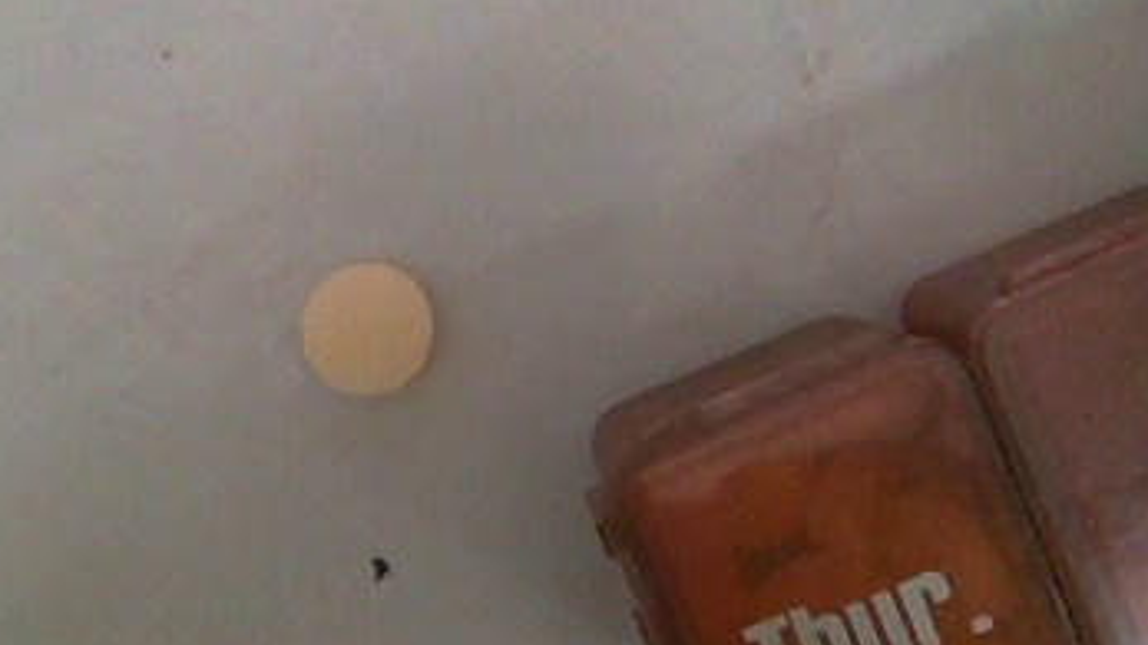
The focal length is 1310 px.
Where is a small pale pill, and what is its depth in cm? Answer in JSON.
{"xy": [368, 312], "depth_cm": 11.1}
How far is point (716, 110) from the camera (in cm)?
11.2
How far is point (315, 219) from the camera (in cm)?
11.4
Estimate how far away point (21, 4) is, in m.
0.114
